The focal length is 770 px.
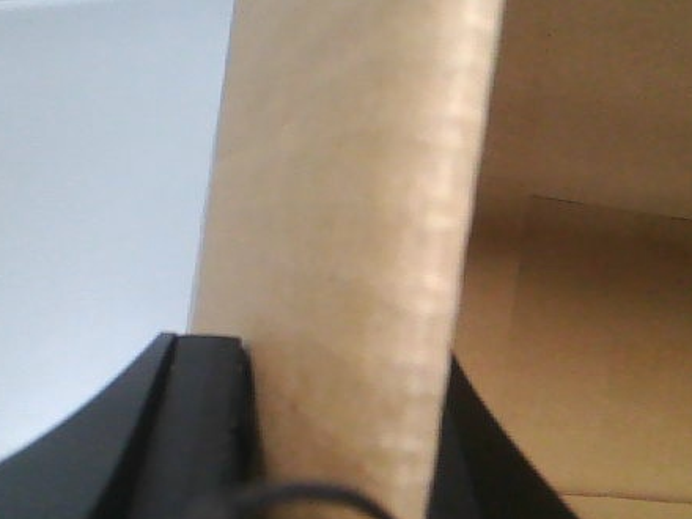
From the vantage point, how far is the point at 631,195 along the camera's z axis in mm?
375

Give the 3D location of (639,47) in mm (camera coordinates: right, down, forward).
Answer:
(132, -96, 359)

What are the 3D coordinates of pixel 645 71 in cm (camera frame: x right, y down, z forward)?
(13.6, -8.6, 36.3)

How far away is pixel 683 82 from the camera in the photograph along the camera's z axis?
36.9 cm

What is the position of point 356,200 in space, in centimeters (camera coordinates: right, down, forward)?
(0.1, -0.6, 8.4)

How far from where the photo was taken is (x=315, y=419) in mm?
84

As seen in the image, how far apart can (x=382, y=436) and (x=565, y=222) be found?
32.0cm

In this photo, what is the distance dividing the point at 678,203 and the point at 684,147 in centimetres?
2.7

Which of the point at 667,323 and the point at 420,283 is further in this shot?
the point at 667,323

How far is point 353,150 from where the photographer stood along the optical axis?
87mm

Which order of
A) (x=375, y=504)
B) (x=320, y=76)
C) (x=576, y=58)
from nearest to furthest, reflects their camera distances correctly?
(x=375, y=504), (x=320, y=76), (x=576, y=58)

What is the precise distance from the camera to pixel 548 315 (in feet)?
1.224

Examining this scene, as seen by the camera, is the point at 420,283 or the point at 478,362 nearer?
the point at 420,283

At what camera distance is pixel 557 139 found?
1.214ft

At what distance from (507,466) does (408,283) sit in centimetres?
2.4

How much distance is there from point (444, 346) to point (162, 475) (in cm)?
3.2

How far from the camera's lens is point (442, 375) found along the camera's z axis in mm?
74

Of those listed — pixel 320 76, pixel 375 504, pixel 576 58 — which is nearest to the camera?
pixel 375 504

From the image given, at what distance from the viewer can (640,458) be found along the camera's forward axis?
0.357m

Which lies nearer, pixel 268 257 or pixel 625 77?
pixel 268 257

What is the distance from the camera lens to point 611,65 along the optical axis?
36.0cm

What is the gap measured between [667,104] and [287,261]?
319 mm
